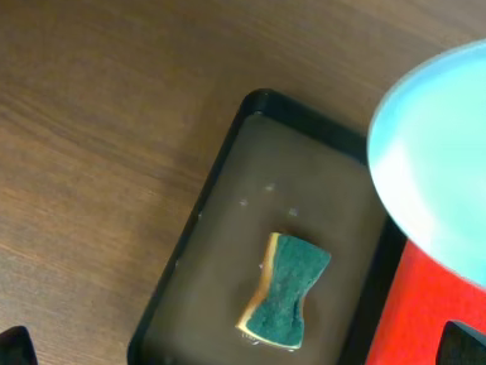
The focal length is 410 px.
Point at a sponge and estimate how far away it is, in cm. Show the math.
Pixel: (296, 262)
Edge pixels: (266, 342), (304, 242)
Size in the image = √((304 - 266)² + (342 - 242)²) = 107 px
Actual size ≈ 9.4 cm
Distance from the camera = focal length · actual size / size in the image = 410 · 9.4 / 107 = 36.0 cm
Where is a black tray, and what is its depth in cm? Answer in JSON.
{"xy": [265, 101], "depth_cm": 39.3}
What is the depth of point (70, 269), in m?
0.352
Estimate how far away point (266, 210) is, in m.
0.391
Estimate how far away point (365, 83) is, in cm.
44.0
